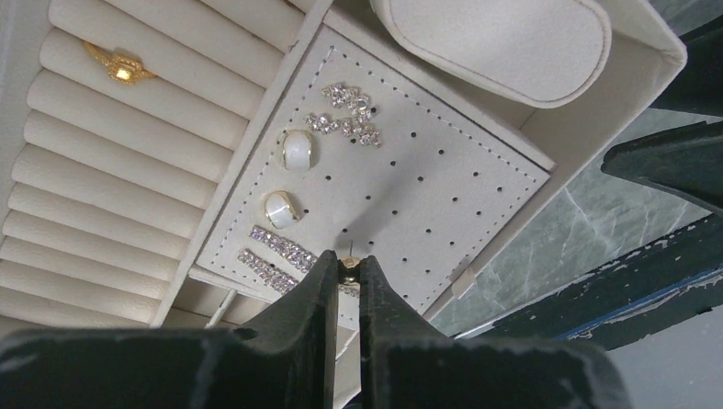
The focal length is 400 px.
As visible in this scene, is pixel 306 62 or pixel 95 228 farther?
pixel 95 228

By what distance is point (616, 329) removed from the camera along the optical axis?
0.336 m

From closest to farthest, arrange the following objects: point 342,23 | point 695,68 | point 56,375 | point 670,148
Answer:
point 56,375 < point 342,23 < point 670,148 < point 695,68

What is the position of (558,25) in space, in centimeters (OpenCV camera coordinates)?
(5.5, -5.0, 11.0)

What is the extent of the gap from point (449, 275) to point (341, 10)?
0.109 metres

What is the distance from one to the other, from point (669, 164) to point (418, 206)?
0.092 metres

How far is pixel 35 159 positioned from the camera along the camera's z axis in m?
0.132

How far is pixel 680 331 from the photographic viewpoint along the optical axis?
348 mm

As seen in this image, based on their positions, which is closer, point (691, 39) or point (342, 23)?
point (342, 23)

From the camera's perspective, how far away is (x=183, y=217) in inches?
5.86

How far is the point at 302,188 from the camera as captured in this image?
0.463ft

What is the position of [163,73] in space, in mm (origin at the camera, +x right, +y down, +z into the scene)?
(-60, -40, 122)

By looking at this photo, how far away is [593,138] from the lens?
136mm

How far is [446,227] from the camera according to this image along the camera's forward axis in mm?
154

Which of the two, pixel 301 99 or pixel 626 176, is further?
pixel 626 176

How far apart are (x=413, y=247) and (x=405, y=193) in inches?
0.99

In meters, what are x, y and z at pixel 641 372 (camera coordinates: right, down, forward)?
(0.278, 0.167, 0.380)

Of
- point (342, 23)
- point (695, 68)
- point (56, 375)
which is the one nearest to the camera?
point (56, 375)

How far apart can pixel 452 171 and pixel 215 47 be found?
8.7cm

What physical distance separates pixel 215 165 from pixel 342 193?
45 mm

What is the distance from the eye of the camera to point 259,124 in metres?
0.125

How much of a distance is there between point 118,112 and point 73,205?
42 millimetres

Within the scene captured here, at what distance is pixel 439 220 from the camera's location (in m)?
0.152
